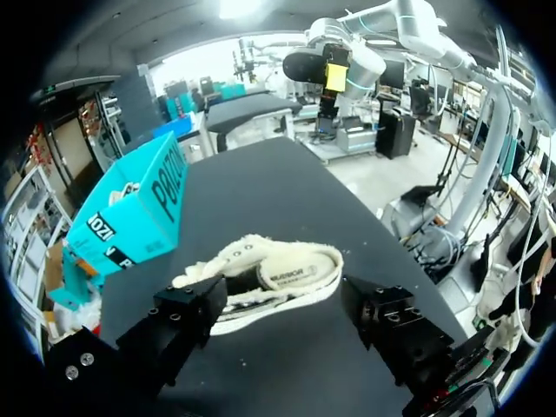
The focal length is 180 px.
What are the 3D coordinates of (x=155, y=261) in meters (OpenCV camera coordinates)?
(-0.278, 0.104, 0.321)

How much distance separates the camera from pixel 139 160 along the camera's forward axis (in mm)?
504

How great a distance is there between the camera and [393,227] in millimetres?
957

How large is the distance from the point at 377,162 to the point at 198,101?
168.14 inches

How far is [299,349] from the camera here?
196 mm

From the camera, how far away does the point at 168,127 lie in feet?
3.52

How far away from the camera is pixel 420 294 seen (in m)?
0.22

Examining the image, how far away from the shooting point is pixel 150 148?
504 millimetres

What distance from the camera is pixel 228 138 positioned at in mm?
1182

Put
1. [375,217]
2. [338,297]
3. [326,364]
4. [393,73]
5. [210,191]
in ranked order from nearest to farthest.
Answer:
1. [326,364]
2. [338,297]
3. [375,217]
4. [210,191]
5. [393,73]

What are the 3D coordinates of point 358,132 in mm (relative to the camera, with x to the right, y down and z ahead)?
(818, -881, 1746)

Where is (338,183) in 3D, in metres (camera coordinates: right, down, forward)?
(0.136, -0.073, 0.435)

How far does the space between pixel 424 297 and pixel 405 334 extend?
0.26 meters

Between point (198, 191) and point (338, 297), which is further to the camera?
point (198, 191)

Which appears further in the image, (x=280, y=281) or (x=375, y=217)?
(x=375, y=217)

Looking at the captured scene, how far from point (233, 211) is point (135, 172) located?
0.49 meters

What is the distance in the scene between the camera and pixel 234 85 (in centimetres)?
201.9

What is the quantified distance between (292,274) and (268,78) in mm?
4841

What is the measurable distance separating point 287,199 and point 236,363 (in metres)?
0.34

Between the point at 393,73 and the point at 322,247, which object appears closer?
the point at 322,247

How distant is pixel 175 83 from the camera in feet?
3.87

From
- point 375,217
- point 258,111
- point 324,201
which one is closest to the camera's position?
point 375,217

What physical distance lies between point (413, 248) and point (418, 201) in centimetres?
28.8
